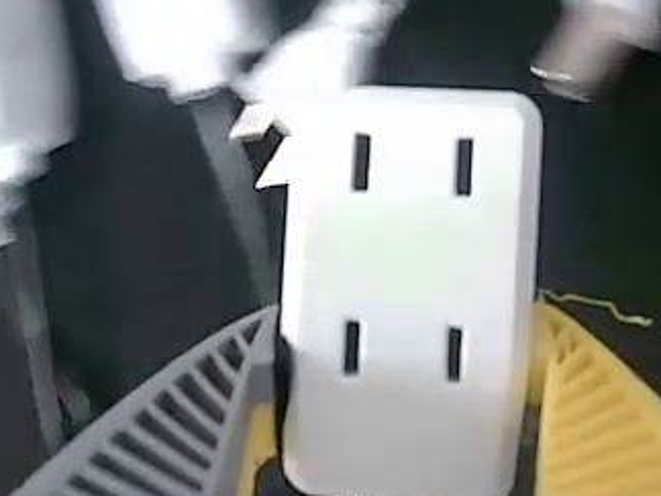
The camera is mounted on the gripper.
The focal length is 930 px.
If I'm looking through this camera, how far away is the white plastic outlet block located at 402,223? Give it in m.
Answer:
0.115 m
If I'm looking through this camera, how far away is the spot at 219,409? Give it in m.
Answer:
0.105 m
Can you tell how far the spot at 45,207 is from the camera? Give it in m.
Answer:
0.249 m
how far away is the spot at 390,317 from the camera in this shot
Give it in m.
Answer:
0.115 m
